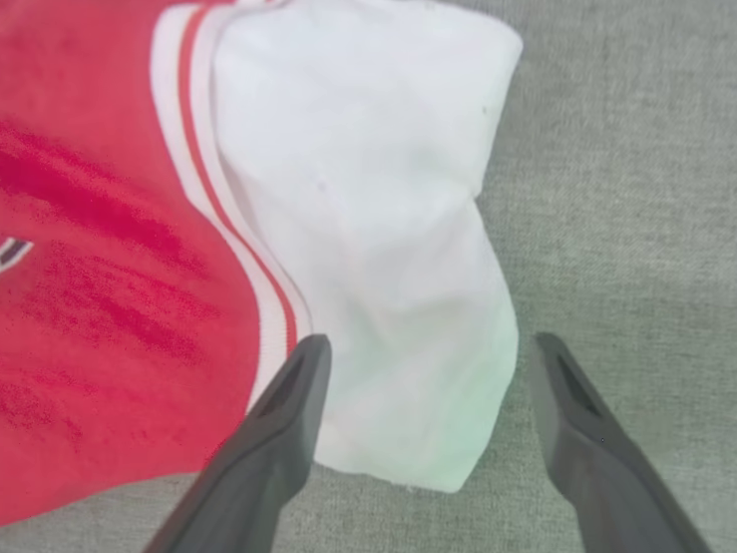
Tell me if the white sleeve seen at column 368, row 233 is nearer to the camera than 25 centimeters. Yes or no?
Yes.
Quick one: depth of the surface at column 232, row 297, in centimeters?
13.7 centimeters.
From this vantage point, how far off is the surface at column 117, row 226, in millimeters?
139 millimeters.
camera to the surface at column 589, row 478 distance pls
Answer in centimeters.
7.5 centimeters.
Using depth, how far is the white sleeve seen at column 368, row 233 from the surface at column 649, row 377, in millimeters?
91 millimeters.
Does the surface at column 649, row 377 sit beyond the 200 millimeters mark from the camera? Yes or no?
No.
